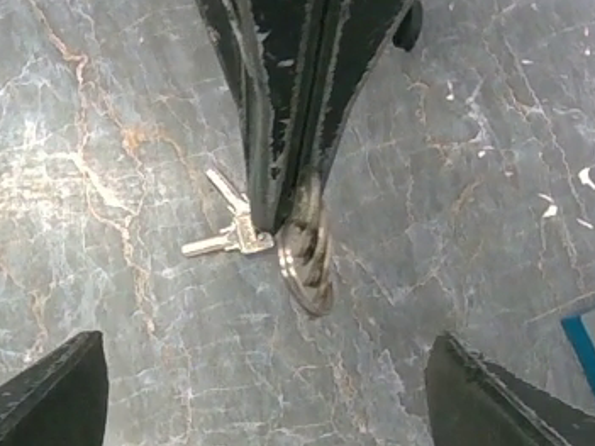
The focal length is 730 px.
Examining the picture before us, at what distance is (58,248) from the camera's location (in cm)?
32.5

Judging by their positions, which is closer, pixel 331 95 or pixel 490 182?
pixel 331 95

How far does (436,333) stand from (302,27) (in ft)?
0.735

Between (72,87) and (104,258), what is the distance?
83mm

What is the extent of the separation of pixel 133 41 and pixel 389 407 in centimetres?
20.8

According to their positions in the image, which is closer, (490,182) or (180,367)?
(180,367)

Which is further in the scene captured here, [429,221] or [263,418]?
[429,221]

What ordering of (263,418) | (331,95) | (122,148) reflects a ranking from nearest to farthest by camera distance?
1. (331,95)
2. (263,418)
3. (122,148)

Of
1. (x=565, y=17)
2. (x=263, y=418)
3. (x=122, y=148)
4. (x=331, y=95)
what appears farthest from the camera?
(x=565, y=17)

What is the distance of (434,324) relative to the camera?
33.4 centimetres

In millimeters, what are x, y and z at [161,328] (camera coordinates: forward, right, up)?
(322, -60, -47)

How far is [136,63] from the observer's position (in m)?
0.348

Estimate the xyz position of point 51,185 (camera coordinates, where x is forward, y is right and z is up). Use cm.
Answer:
(33.1, -11.2, 1.7)

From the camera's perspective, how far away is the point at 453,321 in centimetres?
33.5

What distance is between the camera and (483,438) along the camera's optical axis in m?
0.104

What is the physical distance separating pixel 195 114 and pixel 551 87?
6.84 inches

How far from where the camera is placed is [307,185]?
16.6cm

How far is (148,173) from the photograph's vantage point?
33.7 centimetres

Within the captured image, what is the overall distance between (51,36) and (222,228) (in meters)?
0.123

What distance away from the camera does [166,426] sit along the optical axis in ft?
1.026

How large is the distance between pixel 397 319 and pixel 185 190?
0.371 ft

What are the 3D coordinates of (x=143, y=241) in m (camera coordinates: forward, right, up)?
(0.330, -0.070, -0.009)

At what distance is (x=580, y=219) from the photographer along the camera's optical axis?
352 millimetres
